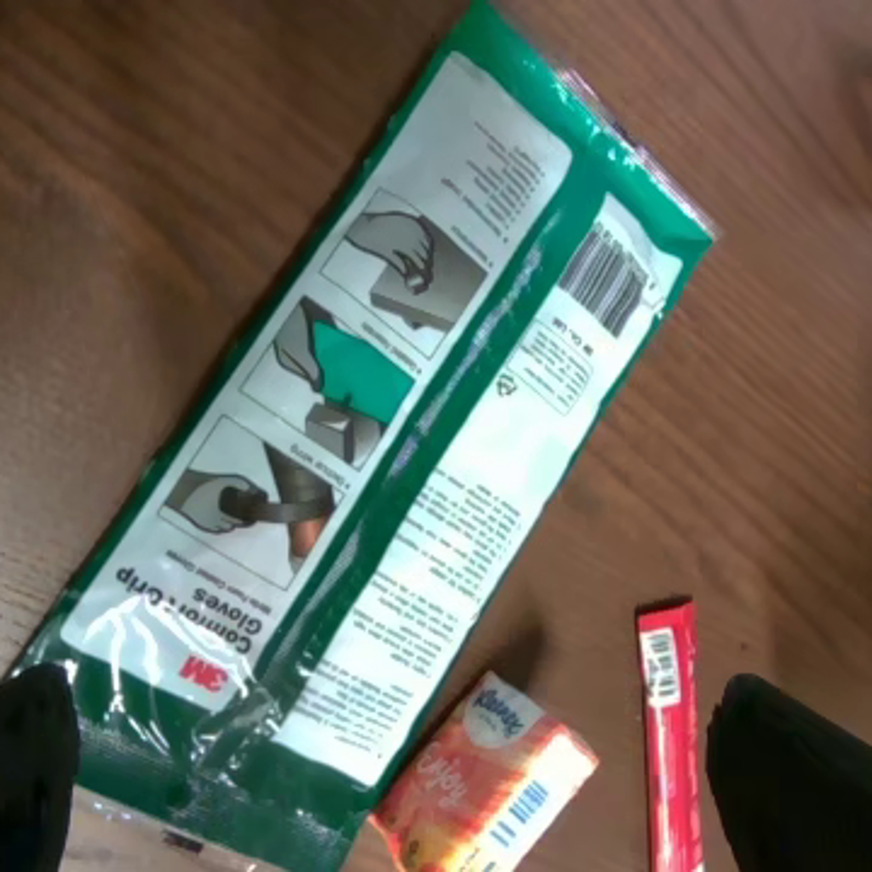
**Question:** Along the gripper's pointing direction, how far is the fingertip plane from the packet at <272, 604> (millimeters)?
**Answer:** That'd be 144 mm.

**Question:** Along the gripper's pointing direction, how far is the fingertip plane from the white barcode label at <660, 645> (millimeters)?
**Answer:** That'd be 196 mm.

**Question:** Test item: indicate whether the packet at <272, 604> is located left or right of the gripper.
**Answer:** Left!

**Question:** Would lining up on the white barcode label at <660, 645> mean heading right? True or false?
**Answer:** True

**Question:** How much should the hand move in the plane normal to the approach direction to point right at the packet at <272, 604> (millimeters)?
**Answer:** The in-plane displacement from the gripper axis to the packet at <272, 604> amounts to 42 mm left and 96 mm down.

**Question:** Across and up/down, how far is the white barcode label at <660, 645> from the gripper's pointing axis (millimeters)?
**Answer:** It's 113 mm right and 159 mm down in the gripper's frame.

